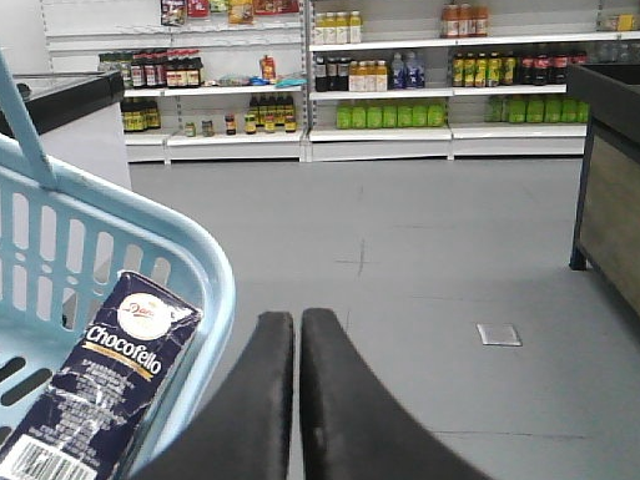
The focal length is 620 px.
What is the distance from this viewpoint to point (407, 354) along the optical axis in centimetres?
185.0

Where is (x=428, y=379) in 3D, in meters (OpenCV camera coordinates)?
(0.294, 0.381, 1.734)

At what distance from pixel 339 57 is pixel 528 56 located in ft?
3.708

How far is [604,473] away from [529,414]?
0.721ft

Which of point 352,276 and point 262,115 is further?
point 262,115

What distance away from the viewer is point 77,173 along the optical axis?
30.4 centimetres

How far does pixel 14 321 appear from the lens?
36.4 cm

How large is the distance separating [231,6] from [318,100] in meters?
0.813

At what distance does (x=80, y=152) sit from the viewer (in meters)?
1.560

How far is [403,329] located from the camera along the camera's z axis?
1.973 meters

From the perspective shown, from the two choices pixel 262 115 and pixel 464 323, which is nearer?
pixel 464 323

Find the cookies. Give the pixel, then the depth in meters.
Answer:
[82,415], 0.236 meters

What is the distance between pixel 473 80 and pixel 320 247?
1.761 metres

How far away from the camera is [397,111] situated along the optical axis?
12.654ft

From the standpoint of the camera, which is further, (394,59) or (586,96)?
(394,59)

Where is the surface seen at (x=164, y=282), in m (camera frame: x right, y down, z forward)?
(-0.078, 0.021, 0.308)

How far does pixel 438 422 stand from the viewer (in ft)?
5.177

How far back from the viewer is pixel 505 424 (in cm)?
156.3
